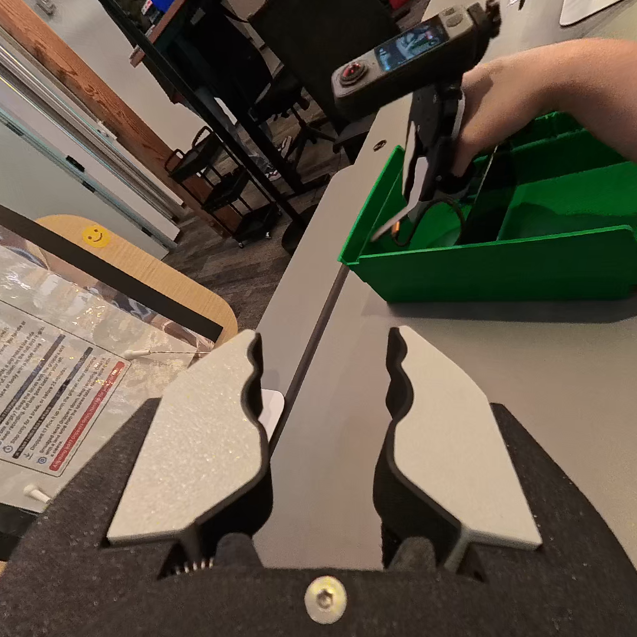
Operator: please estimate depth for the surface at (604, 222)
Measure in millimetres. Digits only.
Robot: 367
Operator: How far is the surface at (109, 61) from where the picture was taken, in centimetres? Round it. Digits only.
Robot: 440
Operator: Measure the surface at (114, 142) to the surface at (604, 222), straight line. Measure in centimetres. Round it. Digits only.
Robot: 495
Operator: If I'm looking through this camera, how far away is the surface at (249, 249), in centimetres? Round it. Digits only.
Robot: 281
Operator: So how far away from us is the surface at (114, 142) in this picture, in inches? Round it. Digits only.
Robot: 166
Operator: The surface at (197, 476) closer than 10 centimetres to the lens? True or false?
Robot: true
